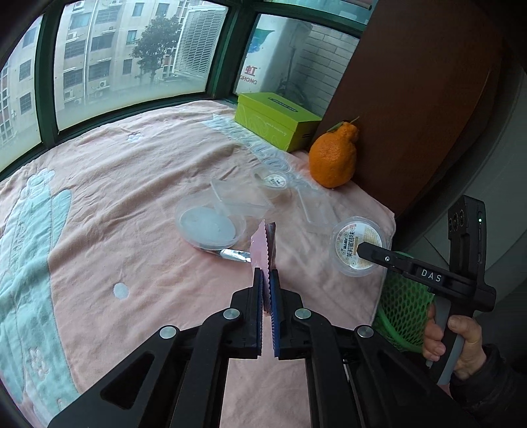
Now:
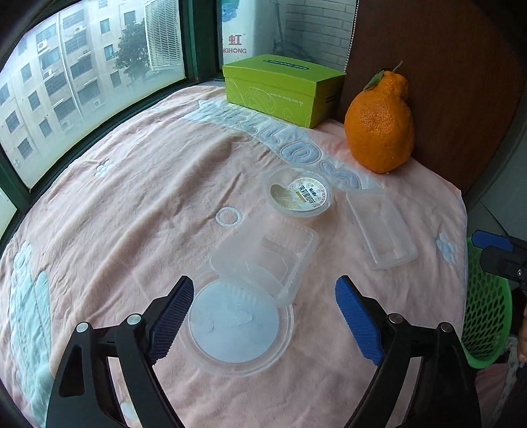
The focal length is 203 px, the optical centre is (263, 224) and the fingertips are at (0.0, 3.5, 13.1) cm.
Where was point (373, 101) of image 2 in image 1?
[329, 139]
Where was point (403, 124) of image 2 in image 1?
[346, 156]
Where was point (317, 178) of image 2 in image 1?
[282, 176]
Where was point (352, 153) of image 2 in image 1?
[310, 172]
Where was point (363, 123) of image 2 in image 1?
[320, 152]
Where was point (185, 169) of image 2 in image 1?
[202, 154]
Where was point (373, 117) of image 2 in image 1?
[327, 149]
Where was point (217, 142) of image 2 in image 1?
[225, 144]
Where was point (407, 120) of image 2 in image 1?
[349, 154]
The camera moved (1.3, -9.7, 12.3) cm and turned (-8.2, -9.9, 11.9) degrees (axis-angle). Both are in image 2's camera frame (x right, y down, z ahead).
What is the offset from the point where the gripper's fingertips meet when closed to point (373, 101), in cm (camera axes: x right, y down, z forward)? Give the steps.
Match in image 1: (329, 139)
Lens distortion: too large to triangulate
Depth by eye ≈ 19.5 cm
Right of the camera ≈ 14.0 cm
Down from the camera ≈ -15.6 cm
From the fingertips = (right, down, depth) − fingertips = (14.0, -15.6, 19.5) − (0.0, 3.5, 13.1) = (14.0, -19.1, 6.4) cm
Would closing now pinch that exact spot? no
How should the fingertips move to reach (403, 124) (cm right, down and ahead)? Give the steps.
Match in image 1: (346, 156)
Lens distortion: too large to triangulate
Depth by eye ≈ 18.4 cm
Right of the camera ≈ 17.4 cm
Down from the camera ≈ -12.4 cm
From the fingertips = (right, down, depth) − fingertips = (17.4, -12.4, 18.4) − (0.0, 3.5, 13.1) = (17.4, -15.9, 5.3) cm
Would closing now pinch that exact spot? no
